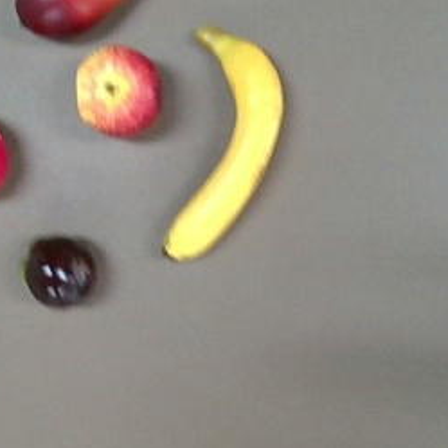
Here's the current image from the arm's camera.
With fingers that open to 4 inches, is the red-and-yellow apple at x=119, y=81 narrow enough for the gripper to close around it? Write 1 for yes and 0 for no. 1
Which direction on screen, down or up, brings the banana at x=218, y=202 to the red-and-yellow apple at x=119, y=81? up
What horizontal direction, left or right, takes the banana at x=218, y=202 to the red-and-yellow apple at x=119, y=81 in this picture? left
